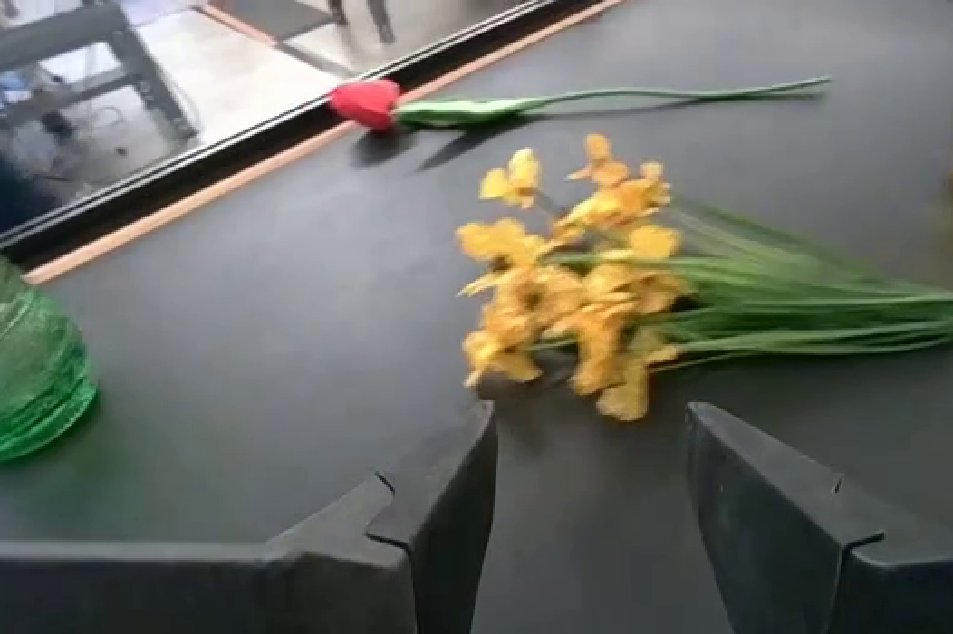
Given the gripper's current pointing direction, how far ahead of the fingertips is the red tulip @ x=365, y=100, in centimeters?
34.0 cm

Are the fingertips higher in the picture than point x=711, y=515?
Yes

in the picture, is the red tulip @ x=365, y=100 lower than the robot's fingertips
No

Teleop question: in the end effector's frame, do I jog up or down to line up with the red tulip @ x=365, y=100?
Up

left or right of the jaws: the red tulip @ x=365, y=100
Left

